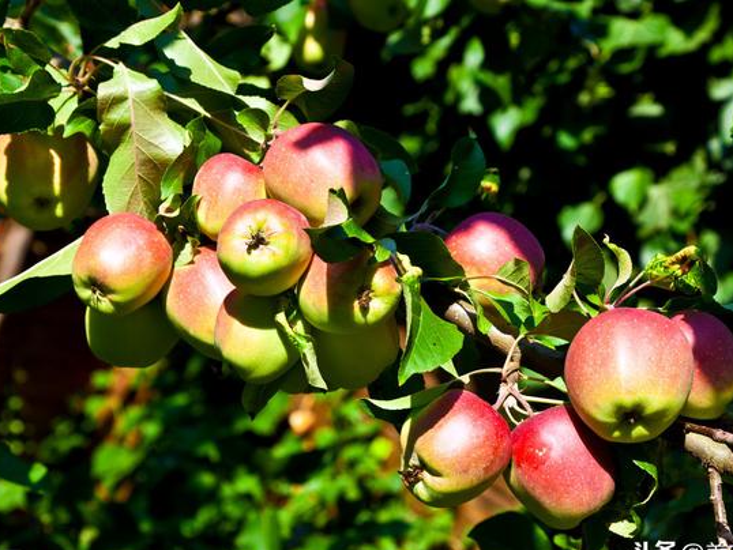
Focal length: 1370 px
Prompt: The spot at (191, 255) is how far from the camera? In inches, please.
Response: About 30.2 in.

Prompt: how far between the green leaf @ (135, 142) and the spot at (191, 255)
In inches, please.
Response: About 2.8 in.

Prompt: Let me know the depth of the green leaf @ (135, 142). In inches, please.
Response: About 30.5 in.

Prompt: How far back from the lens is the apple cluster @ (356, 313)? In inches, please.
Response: About 28.2 in.

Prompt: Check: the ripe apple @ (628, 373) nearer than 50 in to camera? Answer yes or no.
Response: Yes.

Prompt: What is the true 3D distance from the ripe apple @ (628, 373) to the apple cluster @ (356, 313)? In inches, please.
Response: About 5.6 in.

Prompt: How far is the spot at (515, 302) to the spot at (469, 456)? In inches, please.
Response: About 3.6 in.

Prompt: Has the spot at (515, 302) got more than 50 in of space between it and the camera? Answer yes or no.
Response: No.

